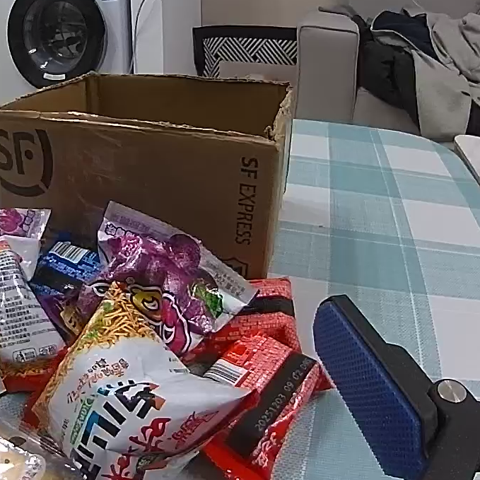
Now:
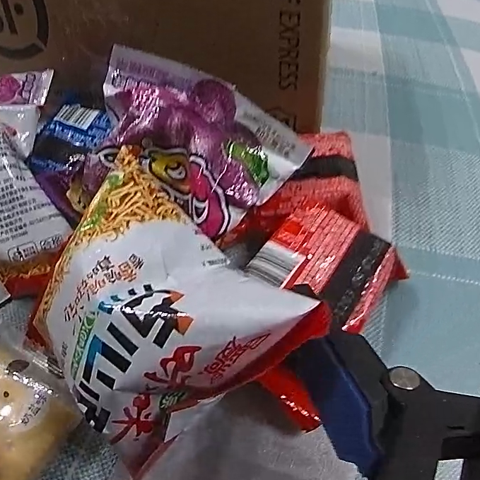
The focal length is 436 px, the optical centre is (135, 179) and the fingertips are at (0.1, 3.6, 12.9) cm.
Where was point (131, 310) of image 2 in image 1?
[121, 394]
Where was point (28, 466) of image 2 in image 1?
out of view
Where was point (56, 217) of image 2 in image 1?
[52, 331]
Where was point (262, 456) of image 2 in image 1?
out of view
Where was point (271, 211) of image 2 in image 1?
[223, 337]
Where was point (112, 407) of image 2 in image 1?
[103, 463]
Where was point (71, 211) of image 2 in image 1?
[64, 328]
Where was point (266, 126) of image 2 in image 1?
[222, 273]
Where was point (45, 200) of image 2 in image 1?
[45, 317]
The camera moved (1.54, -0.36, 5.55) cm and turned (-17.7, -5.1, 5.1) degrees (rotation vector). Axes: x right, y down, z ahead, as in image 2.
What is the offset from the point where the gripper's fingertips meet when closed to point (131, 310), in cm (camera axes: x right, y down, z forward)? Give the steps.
Match in image 1: (121, 394)
Lens distortion: too large to triangulate
Depth ≈ 10.9 cm
Right of the camera = (x − centre x) × depth ÷ focal length = (131 − 135) × 10.9 ÷ 436 = -0.1 cm
Down from the camera = (y − centre y) × depth ÷ focal length = (310 − 179) × 10.9 ÷ 436 = 3.3 cm
Offset = (right, down, depth) − fingertips = (-0.1, 3.3, 10.9) − (0.1, 3.6, 12.9) = (-0.2, -0.3, -2.0) cm
Between the fingers? yes
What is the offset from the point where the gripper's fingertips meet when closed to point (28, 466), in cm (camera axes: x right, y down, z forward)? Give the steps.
Match in image 1: out of view, so can't triangulate
Depth ≈ 12.9 cm
Right of the camera ≈ -3.9 cm
Down from the camera ≈ 10.4 cm
Offset = (right, down, depth) − fingertips = (-3.9, 10.4, 12.9) − (0.1, 3.6, 12.9) = (-4.0, 6.8, 0.0) cm
Between the fingers? no
